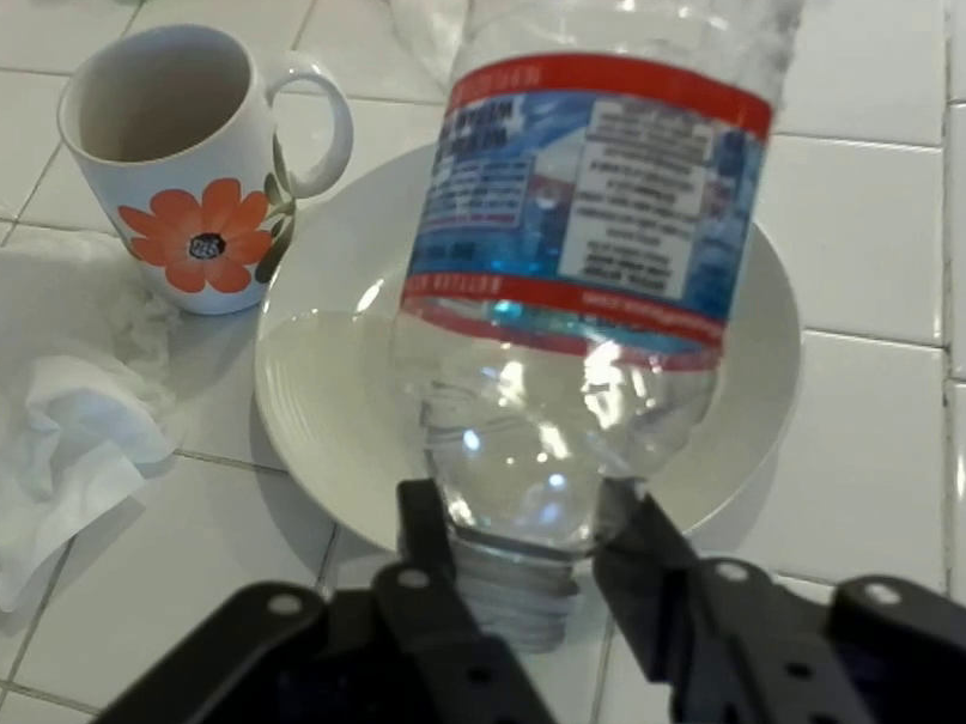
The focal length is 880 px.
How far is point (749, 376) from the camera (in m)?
0.332
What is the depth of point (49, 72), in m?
0.529
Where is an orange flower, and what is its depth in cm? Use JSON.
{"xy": [241, 239], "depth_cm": 37.3}
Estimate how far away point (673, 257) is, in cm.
13.5
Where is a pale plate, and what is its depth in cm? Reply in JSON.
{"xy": [327, 399], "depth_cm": 36.6}
